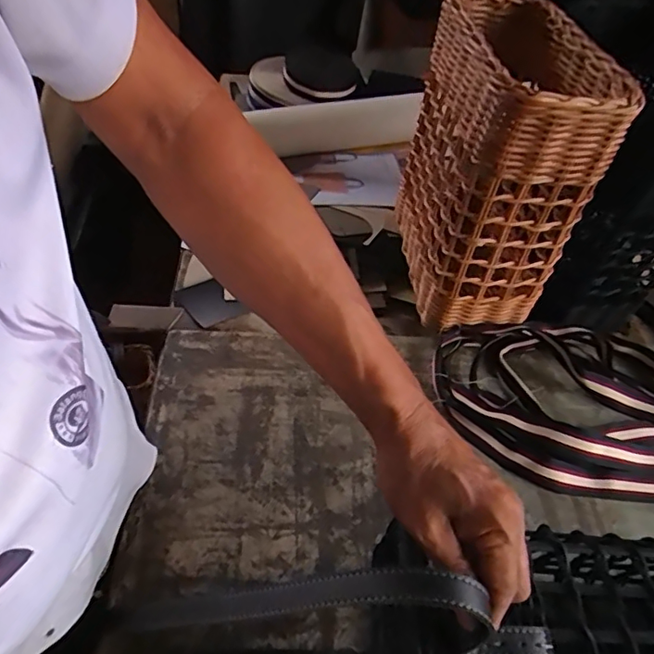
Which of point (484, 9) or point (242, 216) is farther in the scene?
point (484, 9)

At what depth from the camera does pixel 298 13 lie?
1.39 metres

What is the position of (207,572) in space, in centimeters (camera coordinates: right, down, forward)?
(-10.0, 20.4, 44.5)

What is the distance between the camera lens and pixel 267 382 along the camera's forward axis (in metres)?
0.58

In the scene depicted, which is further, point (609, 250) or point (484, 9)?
point (484, 9)

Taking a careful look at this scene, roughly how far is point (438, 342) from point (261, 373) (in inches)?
8.47

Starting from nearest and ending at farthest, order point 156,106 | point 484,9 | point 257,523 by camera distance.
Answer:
point 156,106 → point 257,523 → point 484,9

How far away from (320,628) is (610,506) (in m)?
0.31

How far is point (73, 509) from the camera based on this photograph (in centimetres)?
27.8

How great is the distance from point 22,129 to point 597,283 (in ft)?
1.96

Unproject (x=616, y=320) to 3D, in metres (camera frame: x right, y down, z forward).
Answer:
(0.360, -0.008, 0.676)

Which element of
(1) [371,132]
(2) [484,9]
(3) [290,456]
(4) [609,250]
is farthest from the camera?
(1) [371,132]

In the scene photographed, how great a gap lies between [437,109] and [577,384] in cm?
35.8

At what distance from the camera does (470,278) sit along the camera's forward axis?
57.9 cm

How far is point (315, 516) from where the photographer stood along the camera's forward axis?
0.49 meters

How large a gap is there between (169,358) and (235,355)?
7.3 centimetres

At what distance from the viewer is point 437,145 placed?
23.76 inches

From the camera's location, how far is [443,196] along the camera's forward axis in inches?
22.55

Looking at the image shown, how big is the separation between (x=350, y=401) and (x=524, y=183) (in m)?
0.29

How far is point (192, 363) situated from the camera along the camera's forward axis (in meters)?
0.59

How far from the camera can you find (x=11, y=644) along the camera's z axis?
291 mm

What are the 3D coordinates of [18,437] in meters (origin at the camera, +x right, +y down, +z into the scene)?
(-0.142, 0.051, 0.244)

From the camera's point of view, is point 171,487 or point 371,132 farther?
point 371,132
